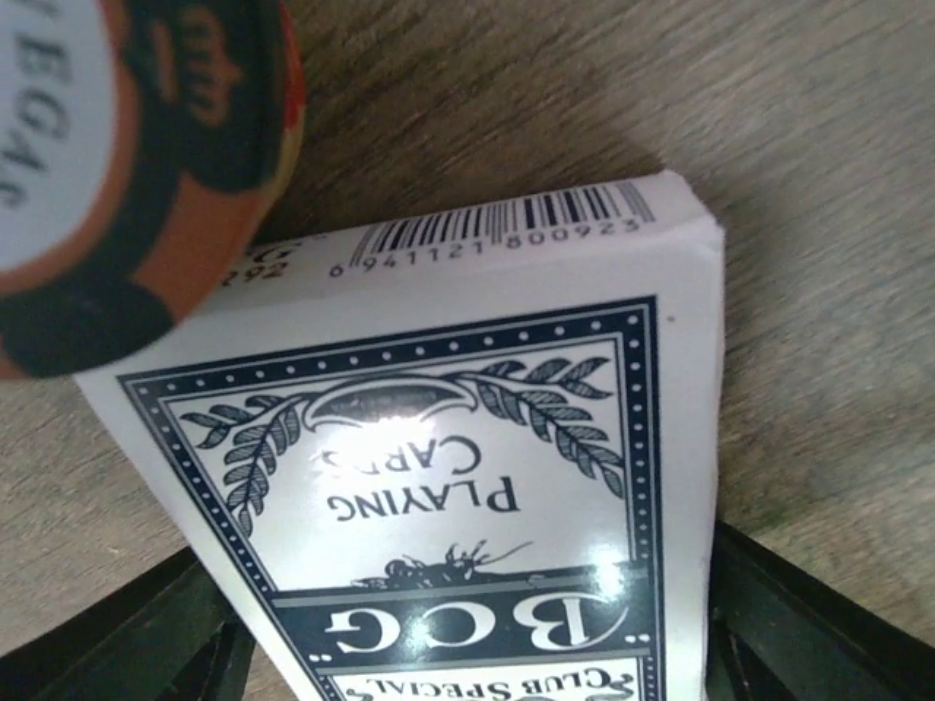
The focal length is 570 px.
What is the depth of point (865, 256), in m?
0.067
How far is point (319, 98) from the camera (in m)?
0.060
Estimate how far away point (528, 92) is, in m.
0.059
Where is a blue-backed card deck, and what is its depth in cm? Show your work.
Pixel: (427, 437)
Opposite edges: (114, 436), (715, 436)
Apparent size = 715 - 114 = 601 px
Physical size ~ 6.4 cm
Depth = focal length * physical size / apparent size = 570 * 6.4 / 601 = 6.1 cm
